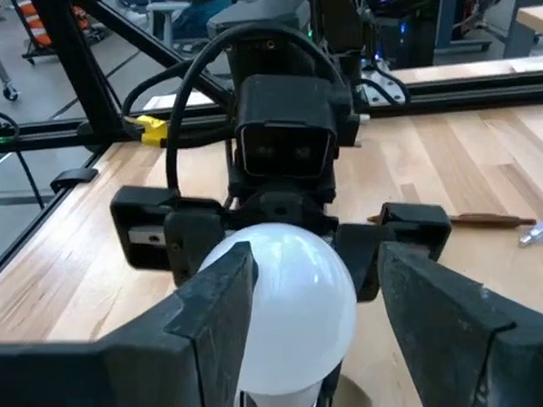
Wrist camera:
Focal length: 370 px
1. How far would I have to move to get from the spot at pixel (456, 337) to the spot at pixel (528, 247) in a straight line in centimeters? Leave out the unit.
28.1
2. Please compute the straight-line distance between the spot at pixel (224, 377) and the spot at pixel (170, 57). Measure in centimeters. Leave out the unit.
48.4
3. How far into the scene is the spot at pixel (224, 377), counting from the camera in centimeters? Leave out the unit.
7.5
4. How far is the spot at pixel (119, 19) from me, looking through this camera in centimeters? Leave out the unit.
45.6
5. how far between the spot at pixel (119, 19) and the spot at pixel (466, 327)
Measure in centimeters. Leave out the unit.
51.4
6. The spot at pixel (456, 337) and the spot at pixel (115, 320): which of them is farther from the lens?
spot at pixel (115, 320)
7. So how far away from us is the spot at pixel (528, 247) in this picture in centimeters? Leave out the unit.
28.6
